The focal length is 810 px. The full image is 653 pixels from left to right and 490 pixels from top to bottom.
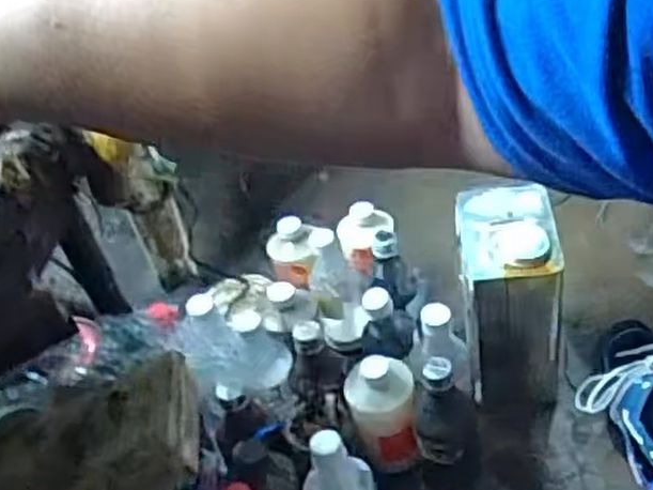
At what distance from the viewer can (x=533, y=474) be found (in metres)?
0.91

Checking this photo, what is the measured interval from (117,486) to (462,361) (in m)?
0.46

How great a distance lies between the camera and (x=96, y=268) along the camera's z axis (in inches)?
30.37

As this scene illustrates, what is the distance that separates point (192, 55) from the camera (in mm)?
317

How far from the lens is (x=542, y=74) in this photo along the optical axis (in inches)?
10.02

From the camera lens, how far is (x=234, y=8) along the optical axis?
1.015 feet

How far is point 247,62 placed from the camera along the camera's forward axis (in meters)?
0.31

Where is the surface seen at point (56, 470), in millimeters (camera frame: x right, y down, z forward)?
(-193, 165, 638)

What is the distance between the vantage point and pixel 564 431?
936 millimetres

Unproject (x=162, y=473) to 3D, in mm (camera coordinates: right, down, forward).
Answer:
(-110, 159, 594)

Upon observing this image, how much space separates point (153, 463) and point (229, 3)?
378mm

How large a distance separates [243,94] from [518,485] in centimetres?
71.1

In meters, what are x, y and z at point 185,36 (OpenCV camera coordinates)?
(-0.051, -0.078, 0.317)

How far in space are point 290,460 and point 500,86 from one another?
2.078 feet

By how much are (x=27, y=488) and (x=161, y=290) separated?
604mm

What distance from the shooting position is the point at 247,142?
0.36 m

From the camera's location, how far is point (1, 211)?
49.8cm
